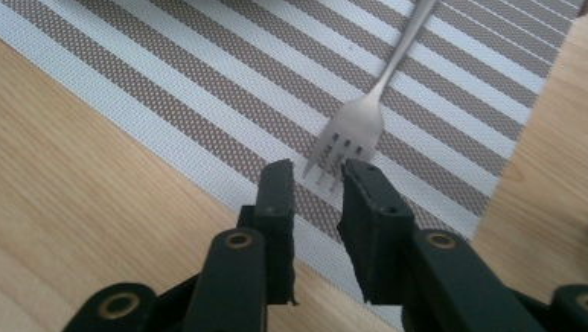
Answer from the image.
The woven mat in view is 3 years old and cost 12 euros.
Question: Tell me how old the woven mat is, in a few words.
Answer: 3 years old

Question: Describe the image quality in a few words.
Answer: Slightly soft and grainy

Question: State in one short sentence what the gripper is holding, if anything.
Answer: The gripper doesn't appear to be holding anything.

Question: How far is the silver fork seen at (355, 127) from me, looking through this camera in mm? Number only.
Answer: 151

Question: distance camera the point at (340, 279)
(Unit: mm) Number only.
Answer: 130

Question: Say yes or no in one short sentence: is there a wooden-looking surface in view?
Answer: Yes, a light wood-grain surface is in view.

